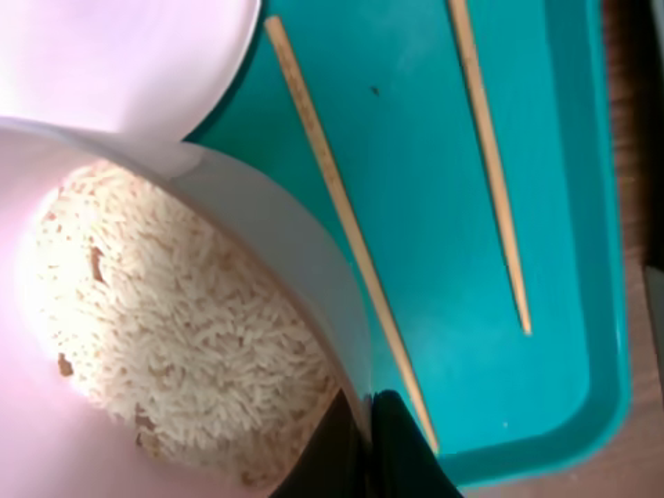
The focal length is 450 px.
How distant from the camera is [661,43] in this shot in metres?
0.153

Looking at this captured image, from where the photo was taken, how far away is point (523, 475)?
24.4 cm

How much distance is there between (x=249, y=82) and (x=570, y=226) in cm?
16.4

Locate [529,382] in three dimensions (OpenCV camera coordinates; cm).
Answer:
(11.0, 7.5, 24.2)

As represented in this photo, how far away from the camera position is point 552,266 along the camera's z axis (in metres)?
0.217

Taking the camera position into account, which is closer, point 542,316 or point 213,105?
point 213,105

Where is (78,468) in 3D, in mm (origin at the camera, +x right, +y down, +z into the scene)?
(-67, 58, 124)

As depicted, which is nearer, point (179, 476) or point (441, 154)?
point (179, 476)

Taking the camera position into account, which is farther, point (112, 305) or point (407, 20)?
point (407, 20)

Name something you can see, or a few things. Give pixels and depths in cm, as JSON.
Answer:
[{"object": "teal tray", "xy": [555, 347], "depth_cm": 23.3}]

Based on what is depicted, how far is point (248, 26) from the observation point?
7.12 inches

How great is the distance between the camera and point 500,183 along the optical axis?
0.202m

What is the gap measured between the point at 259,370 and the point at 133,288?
0.038 meters

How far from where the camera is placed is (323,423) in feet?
0.249

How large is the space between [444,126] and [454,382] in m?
0.138

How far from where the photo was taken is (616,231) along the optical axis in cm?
19.6

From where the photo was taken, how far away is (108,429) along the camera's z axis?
12.7 centimetres

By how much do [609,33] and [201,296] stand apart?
0.645ft
